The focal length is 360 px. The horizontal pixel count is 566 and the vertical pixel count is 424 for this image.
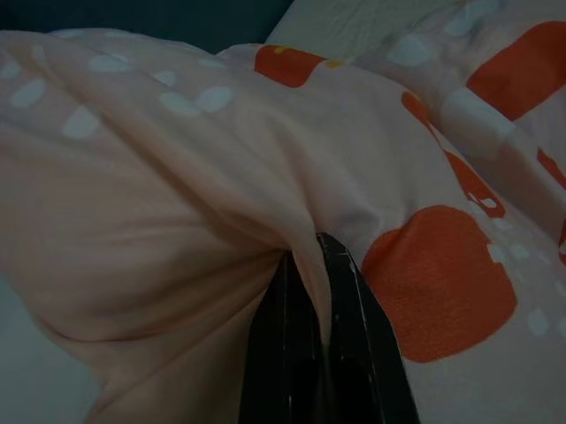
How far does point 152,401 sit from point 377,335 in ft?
0.211

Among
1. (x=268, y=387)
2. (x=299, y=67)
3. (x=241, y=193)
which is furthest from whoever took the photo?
(x=299, y=67)

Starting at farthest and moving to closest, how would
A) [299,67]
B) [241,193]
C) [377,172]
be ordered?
1. [299,67]
2. [377,172]
3. [241,193]

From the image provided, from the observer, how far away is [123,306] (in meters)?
0.100

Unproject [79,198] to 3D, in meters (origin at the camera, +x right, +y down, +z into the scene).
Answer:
(-0.056, -0.004, 0.096)

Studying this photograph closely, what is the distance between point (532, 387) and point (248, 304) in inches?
2.99

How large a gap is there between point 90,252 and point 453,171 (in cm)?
11.3

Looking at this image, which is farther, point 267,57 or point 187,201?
point 267,57

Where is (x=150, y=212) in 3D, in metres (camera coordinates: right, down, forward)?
(-0.035, 0.000, 0.094)

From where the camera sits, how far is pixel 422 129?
0.410 feet

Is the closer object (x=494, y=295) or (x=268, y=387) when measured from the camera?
(x=268, y=387)

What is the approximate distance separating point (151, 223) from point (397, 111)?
0.299ft

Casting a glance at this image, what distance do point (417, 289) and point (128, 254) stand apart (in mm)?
77

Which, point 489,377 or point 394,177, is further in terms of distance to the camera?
point 394,177

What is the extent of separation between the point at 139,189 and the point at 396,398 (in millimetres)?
76

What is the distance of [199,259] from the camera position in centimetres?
9.7

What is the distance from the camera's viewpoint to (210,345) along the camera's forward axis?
9.7cm

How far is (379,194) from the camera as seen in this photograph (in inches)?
4.16

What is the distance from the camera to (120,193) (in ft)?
0.312

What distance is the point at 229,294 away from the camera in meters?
0.100

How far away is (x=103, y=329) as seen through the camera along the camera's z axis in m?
0.102

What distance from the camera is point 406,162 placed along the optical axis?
11.5cm

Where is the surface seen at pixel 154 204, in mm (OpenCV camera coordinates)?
(-35, -2, 94)
